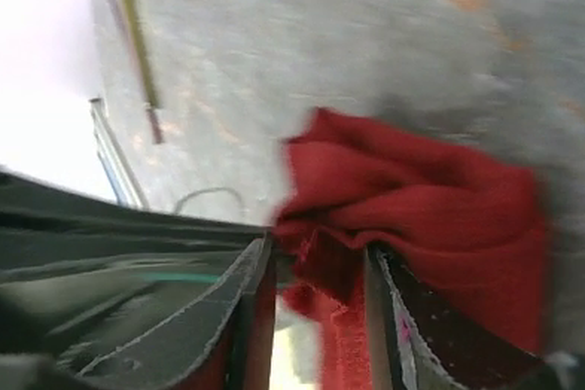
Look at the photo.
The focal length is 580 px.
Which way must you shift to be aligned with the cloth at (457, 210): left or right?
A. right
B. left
A
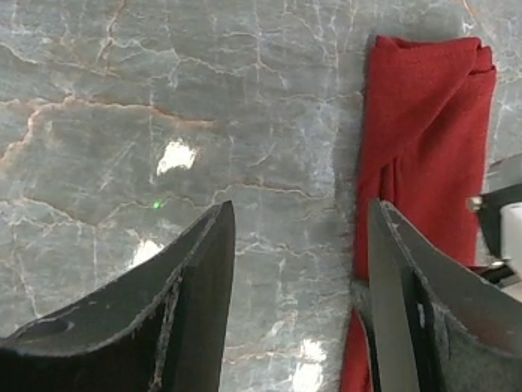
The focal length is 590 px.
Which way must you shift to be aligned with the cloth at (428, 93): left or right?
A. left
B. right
B
